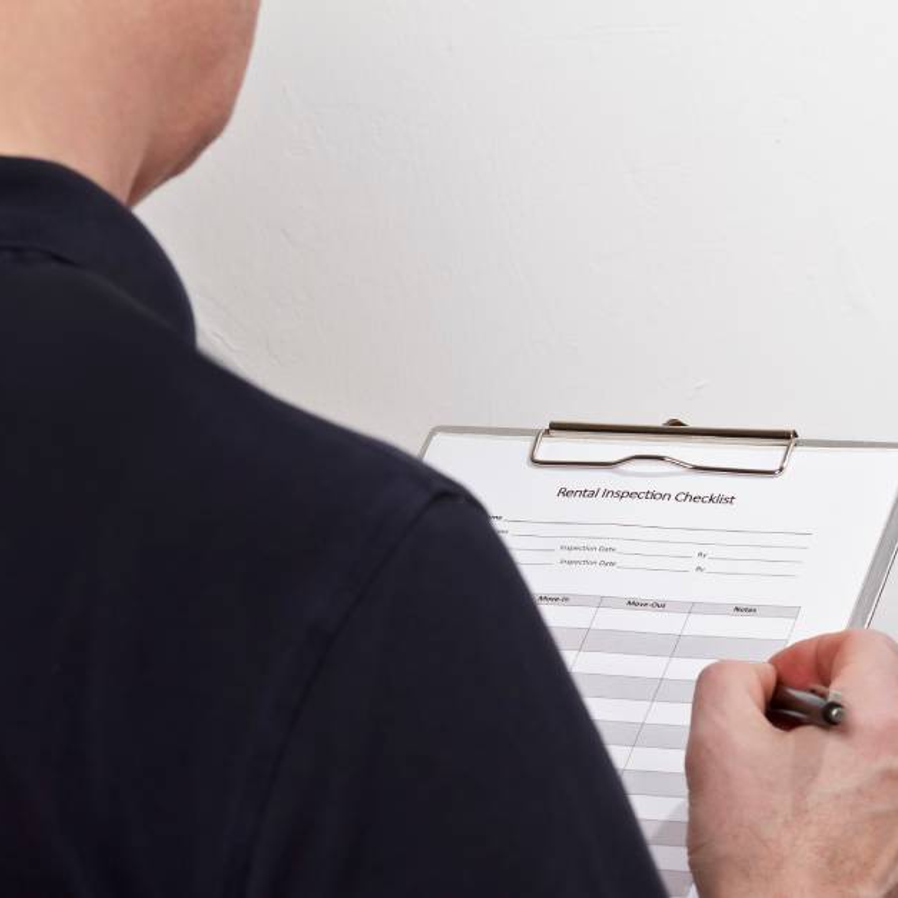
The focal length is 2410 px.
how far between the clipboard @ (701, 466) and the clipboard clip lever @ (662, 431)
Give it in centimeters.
It comes to 3.2 centimeters.
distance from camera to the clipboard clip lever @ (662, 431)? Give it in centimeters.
The depth is 112.4 centimeters.
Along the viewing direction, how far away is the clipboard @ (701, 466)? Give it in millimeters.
1102 millimeters or so.
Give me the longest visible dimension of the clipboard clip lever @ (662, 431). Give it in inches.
Around 4.7 inches long.
